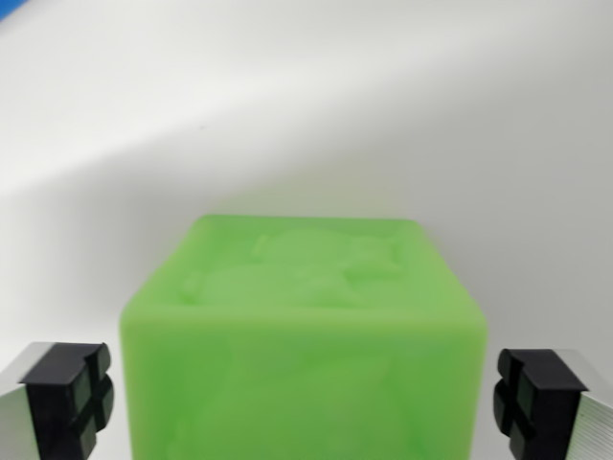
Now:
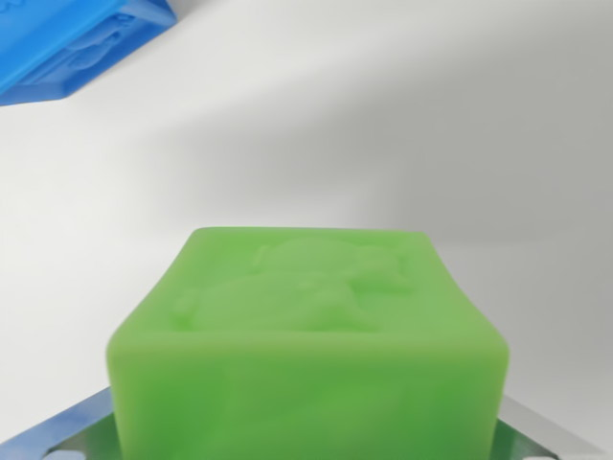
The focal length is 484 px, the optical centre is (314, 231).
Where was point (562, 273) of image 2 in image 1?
out of view
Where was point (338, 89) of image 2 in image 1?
[351, 72]
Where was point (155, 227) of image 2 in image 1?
[63, 290]
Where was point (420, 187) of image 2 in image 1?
[479, 228]
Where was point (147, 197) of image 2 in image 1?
[46, 245]
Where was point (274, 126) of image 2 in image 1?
[246, 132]
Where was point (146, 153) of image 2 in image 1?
[40, 176]
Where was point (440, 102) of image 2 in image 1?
[517, 92]
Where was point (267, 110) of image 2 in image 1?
[235, 107]
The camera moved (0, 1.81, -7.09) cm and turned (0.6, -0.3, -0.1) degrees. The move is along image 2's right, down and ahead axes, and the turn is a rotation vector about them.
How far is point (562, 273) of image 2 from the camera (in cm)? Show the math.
Same point in image 1: out of view, so can't triangulate
Depth by eye ≈ 20.2 cm
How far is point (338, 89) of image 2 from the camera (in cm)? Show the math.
Same point in image 1: (351, 72)
Lens distortion: small
Without the rotation = (351, 72) rotated by (-0.6, 0.3, 0.1) degrees = (354, 78)
Shift in x = 354 − 338 = 16 px
Pixels from centre = 354 − 314 = 40 px
Depth = (focal length × move right − pixels from centre × move ahead) ÷ shift = (484 × 0 − 40 × (-7.09)) ÷ 16 = (0 − (-283.6)) ÷ 16 = 283.6 ÷ 16 = 17.7 cm
